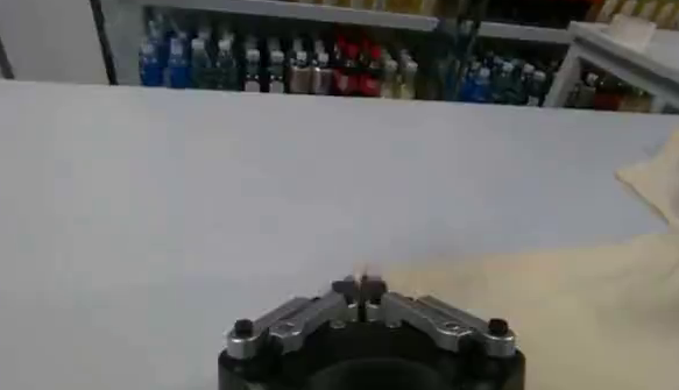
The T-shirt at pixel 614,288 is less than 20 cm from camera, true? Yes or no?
no
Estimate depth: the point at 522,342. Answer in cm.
22.0 cm
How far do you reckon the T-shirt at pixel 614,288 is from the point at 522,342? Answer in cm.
10.0 cm
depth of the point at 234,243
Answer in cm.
25.1 cm
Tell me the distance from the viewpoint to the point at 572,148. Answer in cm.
43.2 cm
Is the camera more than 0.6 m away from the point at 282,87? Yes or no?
yes
